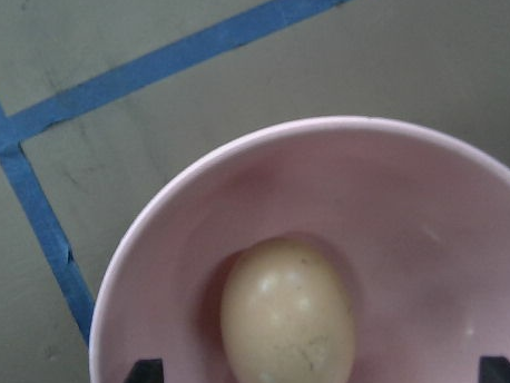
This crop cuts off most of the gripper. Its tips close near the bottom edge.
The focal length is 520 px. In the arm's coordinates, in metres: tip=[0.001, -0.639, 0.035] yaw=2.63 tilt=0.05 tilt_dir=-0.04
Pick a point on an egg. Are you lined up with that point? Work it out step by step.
Egg: at (286, 327)
Spot straight below the gripper: (317, 370)
Error right in the image ≈ -0.010 m
Error up in the image ≈ 0.014 m
Image right, in the arm's axes = (cos(yaw), sin(yaw)) = (cos(2.63), sin(2.63)) = (-0.872, 0.490)
Image up, in the arm's axes = (-sin(yaw), cos(yaw)) = (-0.490, -0.872)
Move = error right · image right + error up · image up = -0.010 · (-0.872, 0.490) + 0.014 · (-0.490, -0.872) = (0.002, -0.017) m
Target = tip + move = (0.001, -0.639) + (0.002, -0.017) = (0.003, -0.656) m
Length of the move = √(0.002² + (-0.017)²) = 0.017 m
Lined up (within 0.02 m)? 0.017 < 0.02, so yes
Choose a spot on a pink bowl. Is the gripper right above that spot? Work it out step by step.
Pink bowl: at (453, 249)
Spot straight below the gripper: (317, 370)
Error right in the image ≈ 0.043 m
Error up in the image ≈ 0.036 m
Image right, in the arm's axes = (cos(yaw), sin(yaw)) = (cos(2.63), sin(2.63)) = (-0.872, 0.490)
Image up, in the arm's axes = (-sin(yaw), cos(yaw)) = (-0.490, -0.872)
Move = error right · image right + error up · image up = 0.043 · (-0.872, 0.490) + 0.036 · (-0.490, -0.872) = (-0.055, -0.010) m
Target = tip + move = (0.001, -0.639) + (-0.055, -0.010) = (-0.054, -0.649) m
Length of the move = √((-0.055)² + (-0.010)²) = 0.056 m
Lined up (within 0.02 m)? 0.056 ≥ 0.02, so no
